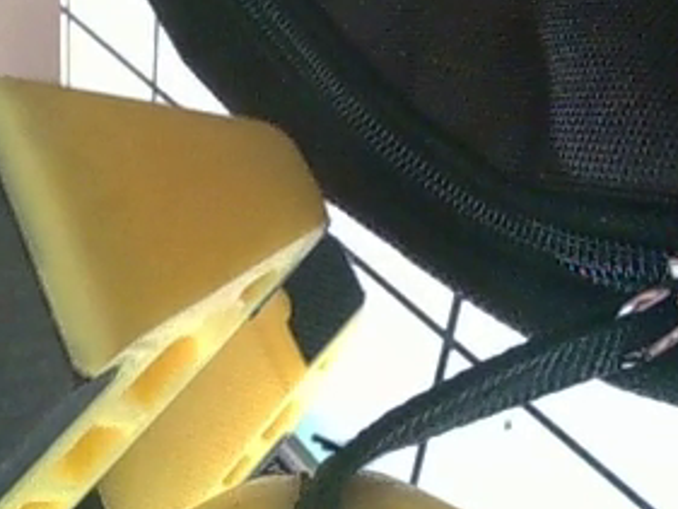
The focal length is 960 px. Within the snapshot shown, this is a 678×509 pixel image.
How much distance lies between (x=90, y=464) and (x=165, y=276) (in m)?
0.020

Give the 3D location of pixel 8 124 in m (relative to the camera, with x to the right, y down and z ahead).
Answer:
(-0.033, -0.013, 0.092)

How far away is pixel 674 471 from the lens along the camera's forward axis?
24.4 centimetres

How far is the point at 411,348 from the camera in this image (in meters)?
0.319

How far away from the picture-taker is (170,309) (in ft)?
0.300

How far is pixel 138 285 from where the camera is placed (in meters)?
0.090

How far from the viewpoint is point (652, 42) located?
12.3cm

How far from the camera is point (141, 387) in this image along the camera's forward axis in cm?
9.6

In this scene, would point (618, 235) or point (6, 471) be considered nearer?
point (6, 471)

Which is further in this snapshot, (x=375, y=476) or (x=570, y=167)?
(x=570, y=167)

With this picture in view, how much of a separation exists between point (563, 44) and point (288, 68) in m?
0.045

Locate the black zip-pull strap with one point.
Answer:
(466, 413)

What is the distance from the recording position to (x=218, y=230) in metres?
0.101

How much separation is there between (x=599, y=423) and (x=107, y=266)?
198 millimetres

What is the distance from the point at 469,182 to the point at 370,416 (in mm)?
229

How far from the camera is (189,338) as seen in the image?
0.100m

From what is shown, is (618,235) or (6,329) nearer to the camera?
(6,329)

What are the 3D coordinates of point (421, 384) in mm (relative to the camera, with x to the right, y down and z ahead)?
(27, 42, 320)
